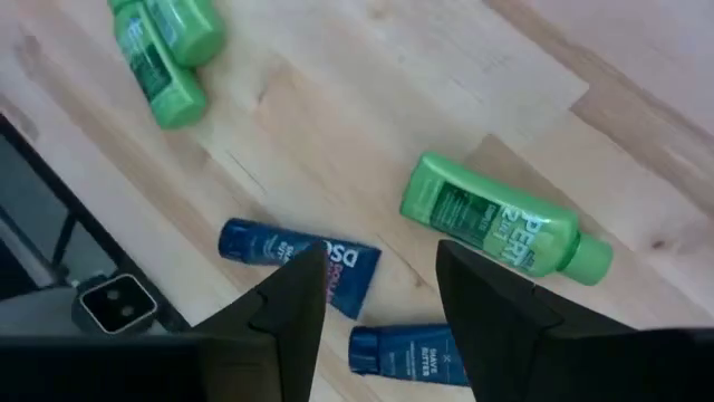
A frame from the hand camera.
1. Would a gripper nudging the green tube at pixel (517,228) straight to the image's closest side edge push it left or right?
Right.
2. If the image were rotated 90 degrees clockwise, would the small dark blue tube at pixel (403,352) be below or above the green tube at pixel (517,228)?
Above.
